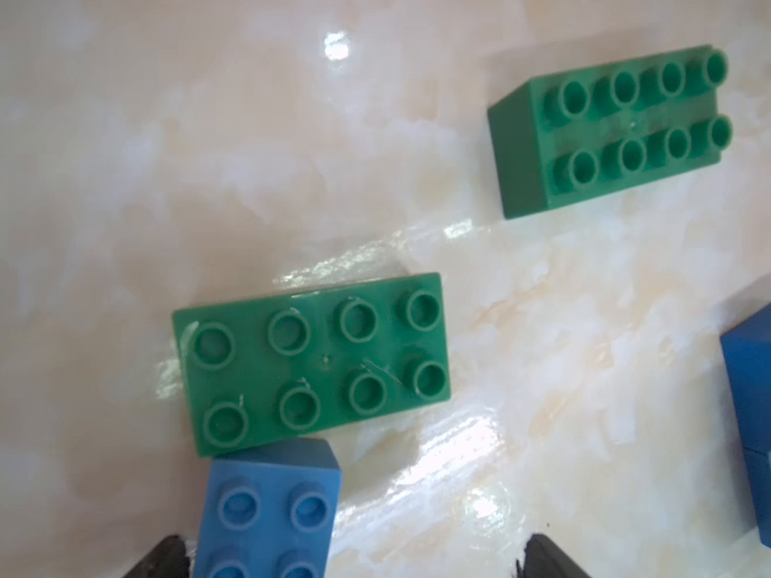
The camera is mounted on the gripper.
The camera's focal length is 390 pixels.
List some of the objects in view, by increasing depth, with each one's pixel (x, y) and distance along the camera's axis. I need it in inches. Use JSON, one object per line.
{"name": "green toy brick", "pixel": [256, 372], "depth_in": 3.5}
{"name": "green toy brick", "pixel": [559, 140], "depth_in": 4.1}

